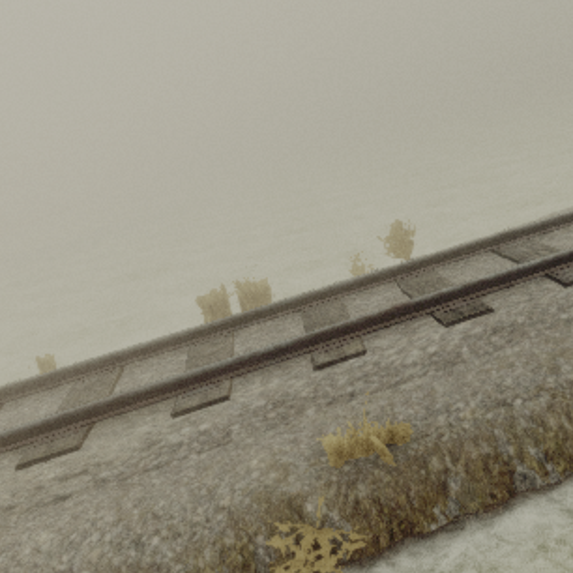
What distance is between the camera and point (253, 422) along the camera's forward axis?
5.81 m

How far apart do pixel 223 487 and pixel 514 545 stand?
227 centimetres

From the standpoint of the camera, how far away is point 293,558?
469 cm

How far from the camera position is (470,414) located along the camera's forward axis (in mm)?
4934

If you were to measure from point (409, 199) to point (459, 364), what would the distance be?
16.4 metres

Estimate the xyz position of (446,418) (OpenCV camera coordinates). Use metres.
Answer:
(1.34, 1.07, 4.98)

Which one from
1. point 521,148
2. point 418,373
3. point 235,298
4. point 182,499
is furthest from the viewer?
point 521,148

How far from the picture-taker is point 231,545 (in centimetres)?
476

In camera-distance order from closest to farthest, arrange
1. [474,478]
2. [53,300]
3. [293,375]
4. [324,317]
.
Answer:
[474,478]
[293,375]
[324,317]
[53,300]

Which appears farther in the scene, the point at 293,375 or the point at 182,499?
the point at 293,375

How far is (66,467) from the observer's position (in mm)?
6030

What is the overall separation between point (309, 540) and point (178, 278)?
15.2m

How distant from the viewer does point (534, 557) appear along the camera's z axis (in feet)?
14.8

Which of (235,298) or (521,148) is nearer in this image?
(235,298)

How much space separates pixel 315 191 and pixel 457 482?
969 inches

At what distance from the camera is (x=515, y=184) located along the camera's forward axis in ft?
60.7

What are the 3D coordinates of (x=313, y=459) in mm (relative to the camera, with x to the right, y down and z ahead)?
(255, 1354, 5057)

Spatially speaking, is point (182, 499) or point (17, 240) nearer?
point (182, 499)

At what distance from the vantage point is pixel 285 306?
8.11 m
